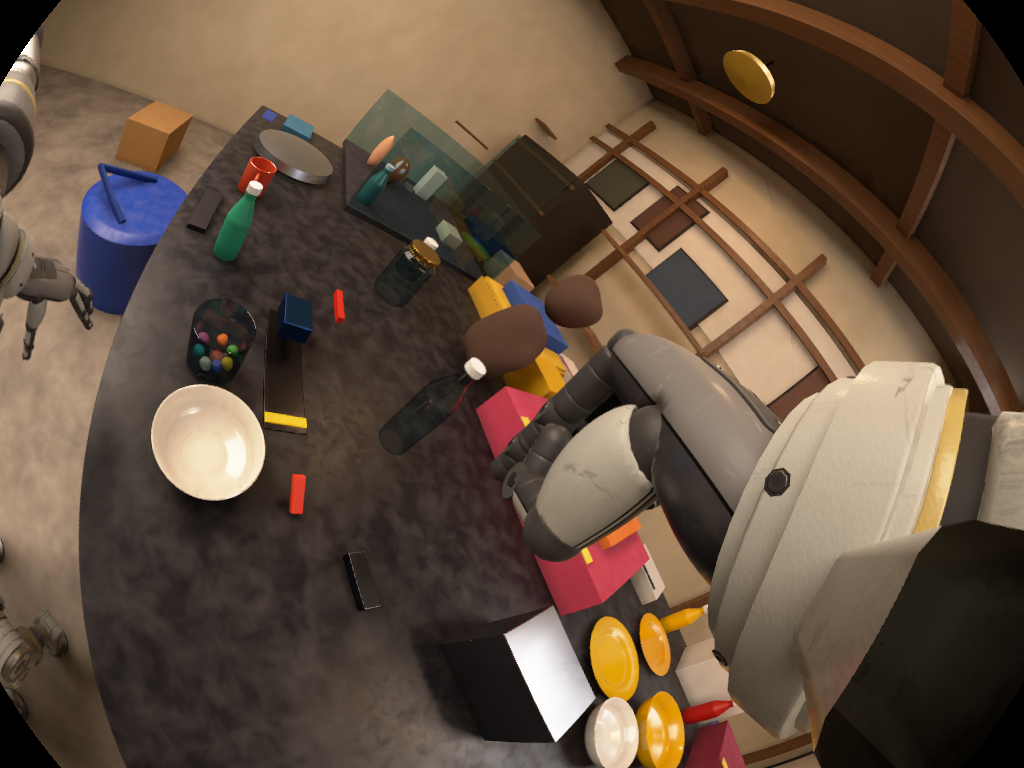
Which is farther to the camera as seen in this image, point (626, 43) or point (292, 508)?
point (626, 43)

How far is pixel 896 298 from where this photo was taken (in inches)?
58.38

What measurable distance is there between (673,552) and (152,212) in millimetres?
3534

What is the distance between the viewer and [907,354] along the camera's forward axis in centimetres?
140.7

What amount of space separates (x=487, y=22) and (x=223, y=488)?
3.652 m

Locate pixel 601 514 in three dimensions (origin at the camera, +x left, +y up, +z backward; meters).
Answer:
(-0.021, -0.030, -0.077)

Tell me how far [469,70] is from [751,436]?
3676 mm

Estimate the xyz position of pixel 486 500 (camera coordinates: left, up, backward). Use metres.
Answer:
(0.060, -0.272, -0.802)

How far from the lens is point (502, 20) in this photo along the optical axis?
196.7 centimetres

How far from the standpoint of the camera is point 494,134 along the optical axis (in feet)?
9.905

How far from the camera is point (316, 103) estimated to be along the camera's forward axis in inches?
81.36

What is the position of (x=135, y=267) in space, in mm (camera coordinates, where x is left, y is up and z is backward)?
(1363, 422, -720)

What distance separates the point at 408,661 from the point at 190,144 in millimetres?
3273

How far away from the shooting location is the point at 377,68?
2.032 metres

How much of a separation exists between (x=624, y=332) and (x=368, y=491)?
579 mm

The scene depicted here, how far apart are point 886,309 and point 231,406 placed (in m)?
3.413

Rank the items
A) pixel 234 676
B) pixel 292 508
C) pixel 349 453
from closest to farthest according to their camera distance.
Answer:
pixel 234 676, pixel 292 508, pixel 349 453

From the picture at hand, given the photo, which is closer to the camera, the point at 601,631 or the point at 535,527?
the point at 535,527

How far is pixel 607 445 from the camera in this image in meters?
0.075

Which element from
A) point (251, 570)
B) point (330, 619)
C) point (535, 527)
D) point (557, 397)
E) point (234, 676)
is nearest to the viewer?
point (535, 527)

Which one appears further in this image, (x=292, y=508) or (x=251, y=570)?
(x=292, y=508)

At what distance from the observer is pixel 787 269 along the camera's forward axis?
201.9 cm

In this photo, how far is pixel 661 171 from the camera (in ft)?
9.343
